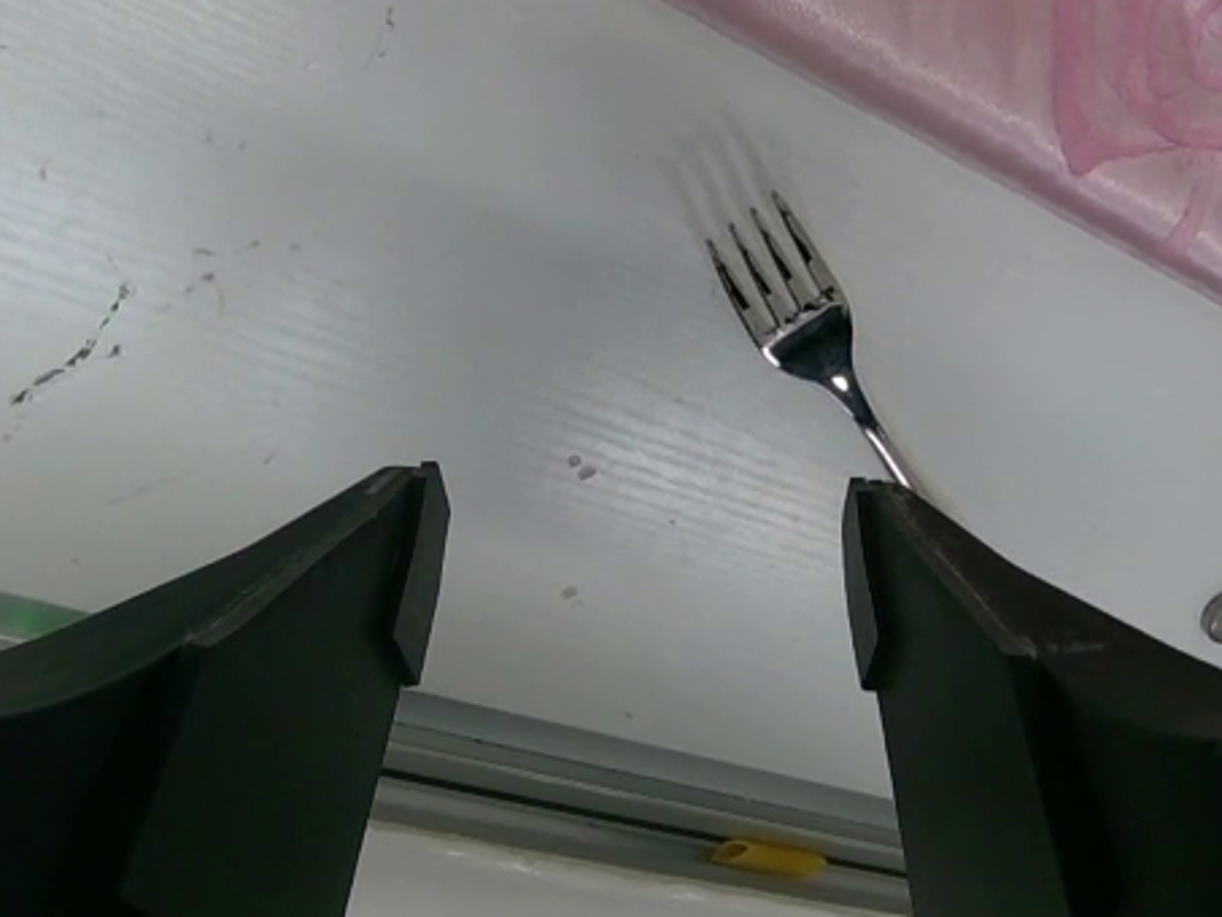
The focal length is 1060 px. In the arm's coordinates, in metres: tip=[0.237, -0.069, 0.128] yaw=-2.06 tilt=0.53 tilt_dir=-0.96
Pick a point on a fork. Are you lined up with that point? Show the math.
Fork: pixel (797, 316)
Going straight down, the gripper lands at: (530, 255)
Error right in the picture ≈ 0.068 m
Error up in the picture ≈ -0.021 m
Picture right, in the arm's axes = (cos(yaw), sin(yaw)) = (cos(-2.06), sin(-2.06)) = (-0.470, -0.883)
Picture up, in the arm's axes = (-sin(yaw), cos(yaw)) = (0.883, -0.470)
Move = error right × picture right + error up × picture up = 0.068 × (-0.470, -0.883) + (-0.021) × (0.883, -0.470) = (-0.051, -0.050) m
New position = tip + move = (0.237, -0.069) + (-0.051, -0.050) = (0.186, -0.119) m
Distance to move = √((-0.051)² + (-0.050)²) = 0.071 m
Lined up (within 0.02 m)? 0.071 ≥ 0.02, so no
